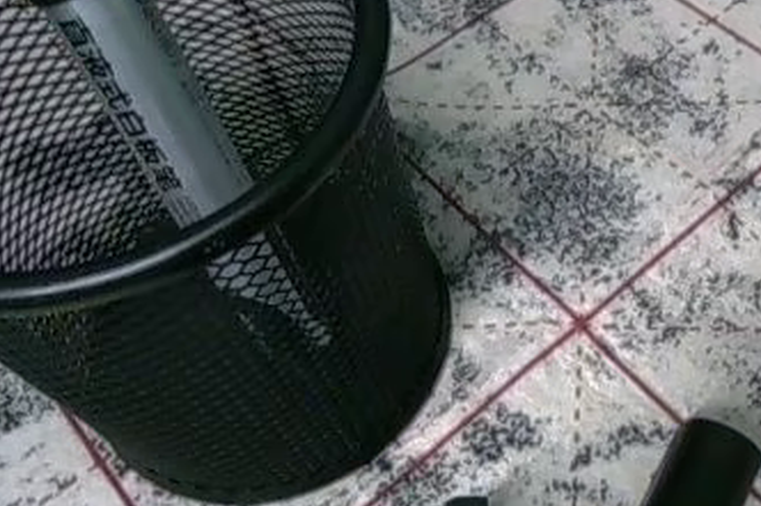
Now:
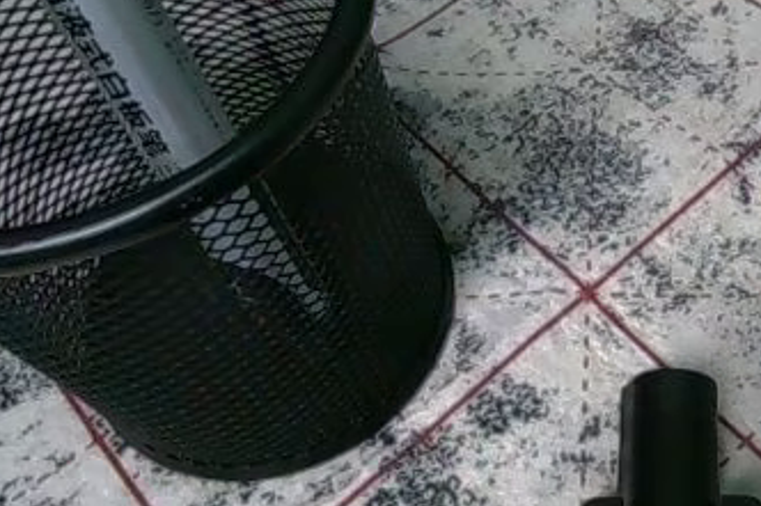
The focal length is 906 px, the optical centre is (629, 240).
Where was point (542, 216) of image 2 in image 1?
[537, 248]
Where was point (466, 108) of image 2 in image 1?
[464, 141]
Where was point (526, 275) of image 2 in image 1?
[520, 306]
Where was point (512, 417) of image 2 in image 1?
[506, 445]
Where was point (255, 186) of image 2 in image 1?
[270, 230]
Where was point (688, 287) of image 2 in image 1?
[678, 320]
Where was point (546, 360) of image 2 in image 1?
[540, 390]
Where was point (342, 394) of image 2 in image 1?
[343, 422]
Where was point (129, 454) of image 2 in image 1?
[131, 477]
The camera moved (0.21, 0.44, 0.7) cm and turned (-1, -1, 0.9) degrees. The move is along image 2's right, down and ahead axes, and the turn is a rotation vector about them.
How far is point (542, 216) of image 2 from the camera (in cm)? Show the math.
Match in image 1: (537, 248)
Lens distortion: small
Corrected for the turn = (537, 248) rotated by (1, 1, -0.9) degrees = (553, 234)
Parallax in y = 234 - 216 = 18 px
Pixels from centre = 234 - 240 = -6 px
Depth = (focal length * move down - pixels from centre * move ahead) / parallax = (906 * 0.44 - (-6) * 0.7) / 18 = (398.64 - (-4.2)) / 18 = 402.84 / 18 = 22.4 cm
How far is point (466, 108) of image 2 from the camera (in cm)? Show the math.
Match in image 1: (464, 141)
Lens distortion: small
Corrected for the turn = (464, 141) rotated by (1, 1, -0.9) degrees = (478, 128)
Parallax in y = 128 - 108 = 20 px
Pixels from centre = 128 - 240 = -112 px
Depth = (focal length * move down - pixels from centre * move ahead) / parallax = (906 * 0.44 - (-112) * 0.7) / 20 = (398.64 - (-78.4)) / 20 = 477.04 / 20 = 23.9 cm
